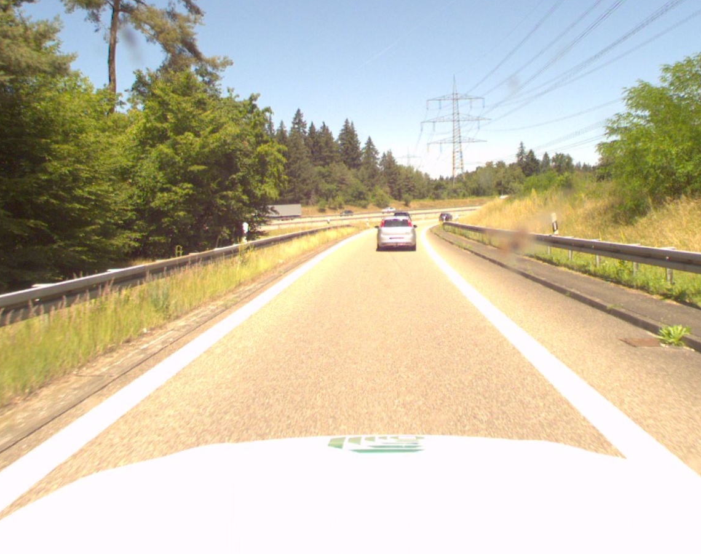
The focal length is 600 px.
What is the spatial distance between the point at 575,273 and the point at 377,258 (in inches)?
349

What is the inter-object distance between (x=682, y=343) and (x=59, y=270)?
1273cm

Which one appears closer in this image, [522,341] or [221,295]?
[522,341]

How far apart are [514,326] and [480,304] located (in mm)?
1584

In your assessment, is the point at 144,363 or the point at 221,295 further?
the point at 221,295

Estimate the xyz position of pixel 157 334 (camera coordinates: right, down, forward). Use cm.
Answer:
(-247, 71, 794)

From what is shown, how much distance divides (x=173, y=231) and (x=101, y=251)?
4.50 meters

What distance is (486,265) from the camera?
17481mm

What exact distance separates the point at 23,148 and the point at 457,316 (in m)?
10.1

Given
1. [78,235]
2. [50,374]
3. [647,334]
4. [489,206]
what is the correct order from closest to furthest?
[50,374] < [647,334] < [78,235] < [489,206]

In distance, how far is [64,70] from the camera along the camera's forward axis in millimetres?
10893

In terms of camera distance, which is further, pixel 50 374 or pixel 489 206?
pixel 489 206

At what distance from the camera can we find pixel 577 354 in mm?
6510

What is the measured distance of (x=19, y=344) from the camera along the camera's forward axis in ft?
19.4

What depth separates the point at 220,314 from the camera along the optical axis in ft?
31.0

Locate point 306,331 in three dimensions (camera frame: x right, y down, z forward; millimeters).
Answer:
(-562, 689, 8092)

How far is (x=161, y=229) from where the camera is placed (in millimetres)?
21268

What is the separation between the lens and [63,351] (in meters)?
6.06

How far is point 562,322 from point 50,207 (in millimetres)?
10828

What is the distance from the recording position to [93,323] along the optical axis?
22.5ft

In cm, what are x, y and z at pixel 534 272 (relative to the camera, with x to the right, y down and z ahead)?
(443, -13, 1417)

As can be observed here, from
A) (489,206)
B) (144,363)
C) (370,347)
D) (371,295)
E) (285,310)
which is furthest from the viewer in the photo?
(489,206)

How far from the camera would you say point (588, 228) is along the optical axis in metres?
21.5
